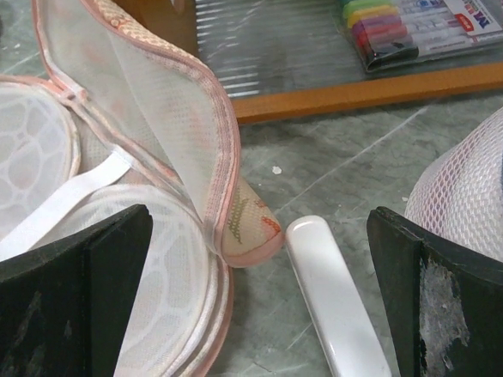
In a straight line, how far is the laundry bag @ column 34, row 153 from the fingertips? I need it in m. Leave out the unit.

0.254

